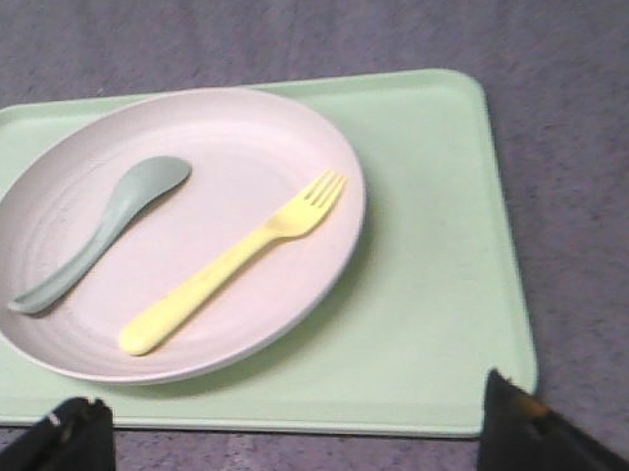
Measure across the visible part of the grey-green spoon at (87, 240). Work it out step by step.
Physical size ≈ 14.1 cm
Edges: (16, 310), (174, 157)
Apparent size = √((174 - 16)² + (310 - 157)²) = 220 px
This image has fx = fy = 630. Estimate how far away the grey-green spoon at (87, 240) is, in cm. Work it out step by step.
Depth = focal length × physical size / apparent size = 630 × 14.1 / 220 = 40.4 cm
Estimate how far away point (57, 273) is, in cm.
37.7
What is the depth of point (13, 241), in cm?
38.7
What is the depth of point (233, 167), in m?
0.42
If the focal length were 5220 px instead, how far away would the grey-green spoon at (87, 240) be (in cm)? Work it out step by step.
Depth = focal length × physical size / apparent size = 5220 × 14.1 / 220 = 334.6 cm
